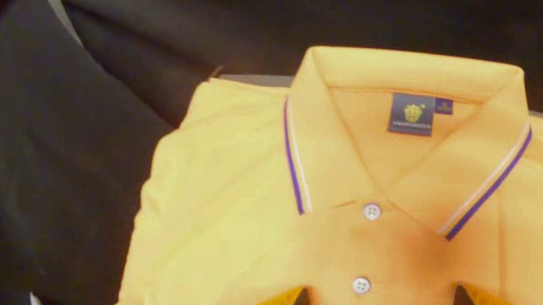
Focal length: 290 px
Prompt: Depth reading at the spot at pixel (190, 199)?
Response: 18.6 cm.

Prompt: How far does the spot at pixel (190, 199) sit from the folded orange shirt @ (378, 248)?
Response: 12.4 cm.

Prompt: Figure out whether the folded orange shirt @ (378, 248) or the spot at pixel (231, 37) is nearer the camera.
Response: The folded orange shirt @ (378, 248).

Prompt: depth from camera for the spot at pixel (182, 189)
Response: 19.3 cm.

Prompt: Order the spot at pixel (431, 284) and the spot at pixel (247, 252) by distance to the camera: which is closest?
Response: The spot at pixel (431, 284).

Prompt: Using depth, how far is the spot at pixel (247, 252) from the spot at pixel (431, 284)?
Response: 9.9 cm.

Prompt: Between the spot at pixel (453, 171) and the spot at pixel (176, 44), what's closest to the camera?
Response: The spot at pixel (453, 171).

